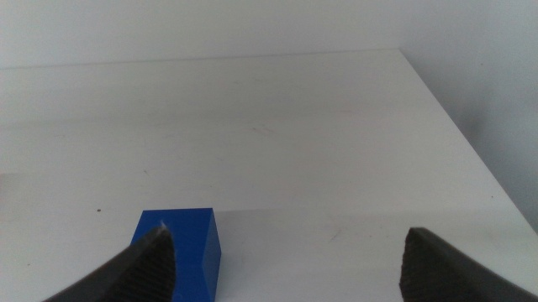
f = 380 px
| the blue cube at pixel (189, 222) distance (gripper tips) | 6.5 inches. |
